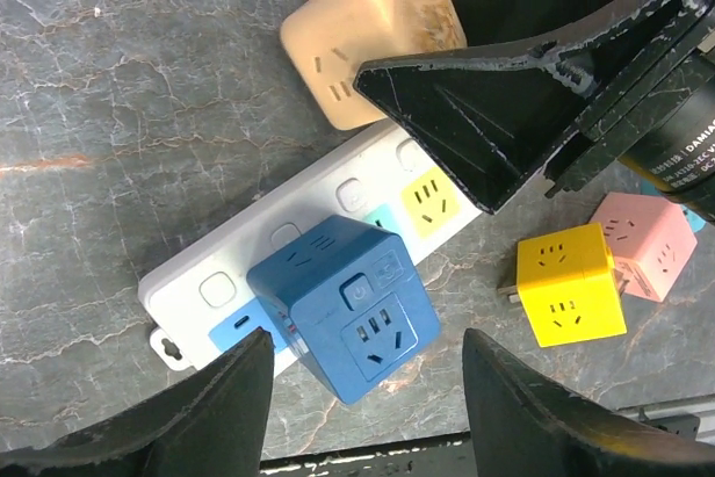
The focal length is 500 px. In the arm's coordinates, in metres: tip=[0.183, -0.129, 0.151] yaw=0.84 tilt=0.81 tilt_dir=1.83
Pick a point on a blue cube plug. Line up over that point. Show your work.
Blue cube plug: pixel (338, 289)
Spot straight below the gripper: (287, 294)
Gap right in the picture ≈ 0.018 m
Gap up in the picture ≈ 0.000 m
Picture right, in the arm's axes = (cos(yaw), sin(yaw)) = (cos(0.84), sin(0.84)) = (0.667, 0.745)
Picture up, in the arm's axes = (-sin(yaw), cos(yaw)) = (-0.745, 0.667)
Move = gap right * picture right + gap up * picture up = 0.018 * (0.667, 0.745) + 0.000 * (-0.745, 0.667) = (0.012, 0.013) m
Target = tip + move = (0.183, -0.129) + (0.012, 0.013) = (0.195, -0.116) m
Length of the move = sqrt(0.012^2 + 0.013^2) = 0.018 m
Lined up before the move (within 0.02 m)? 0.018 < 0.02, so yes
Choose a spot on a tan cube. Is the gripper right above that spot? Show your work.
Tan cube: pixel (341, 34)
Spot straight below the gripper: (287, 294)
Gap right in the picture ≈ 0.033 m
Gap up in the picture ≈ 0.103 m
Picture right, in the arm's axes = (cos(yaw), sin(yaw)) = (cos(0.84), sin(0.84)) = (0.667, 0.745)
Picture up, in the arm's axes = (-sin(yaw), cos(yaw)) = (-0.745, 0.667)
Move = gap right * picture right + gap up * picture up = 0.033 * (0.667, 0.745) + 0.103 * (-0.745, 0.667) = (-0.055, 0.093) m
Target = tip + move = (0.183, -0.129) + (-0.055, 0.093) = (0.128, -0.036) m
Length of the move = sqrt((-0.055)^2 + 0.093^2) = 0.108 m
Lined up (within 0.02 m)? 0.108 >= 0.02, so no
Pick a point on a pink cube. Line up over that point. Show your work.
Pink cube: pixel (649, 235)
Spot straight below the gripper: (287, 294)
Gap right in the picture ≈ 0.289 m
Gap up in the picture ≈ -0.002 m
Picture right, in the arm's axes = (cos(yaw), sin(yaw)) = (cos(0.84), sin(0.84)) = (0.667, 0.745)
Picture up, in the arm's axes = (-sin(yaw), cos(yaw)) = (-0.745, 0.667)
Move = gap right * picture right + gap up * picture up = 0.289 * (0.667, 0.745) + (-0.002) * (-0.745, 0.667) = (0.194, 0.214) m
Target = tip + move = (0.183, -0.129) + (0.194, 0.214) = (0.377, 0.085) m
Length of the move = sqrt(0.194^2 + 0.214^2) = 0.289 m
Lined up before the move (within 0.02 m)? 0.289 >= 0.02, so no
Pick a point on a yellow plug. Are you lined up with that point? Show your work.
Yellow plug: pixel (568, 283)
Spot straight below the gripper: (287, 294)
Gap right in the picture ≈ 0.198 m
Gap up in the picture ≈ -0.026 m (as if seen from straight overhead; perspective puts the point's pixel above the landing spot)
Picture right, in the arm's axes = (cos(yaw), sin(yaw)) = (cos(0.84), sin(0.84)) = (0.667, 0.745)
Picture up, in the arm's axes = (-sin(yaw), cos(yaw)) = (-0.745, 0.667)
Move = gap right * picture right + gap up * picture up = 0.198 * (0.667, 0.745) + (-0.026) * (-0.745, 0.667) = (0.151, 0.130) m
Target = tip + move = (0.183, -0.129) + (0.151, 0.130) = (0.334, 0.001) m
Length of the move = sqrt(0.151^2 + 0.130^2) = 0.199 m
Lined up (within 0.02 m)? 0.199 >= 0.02, so no
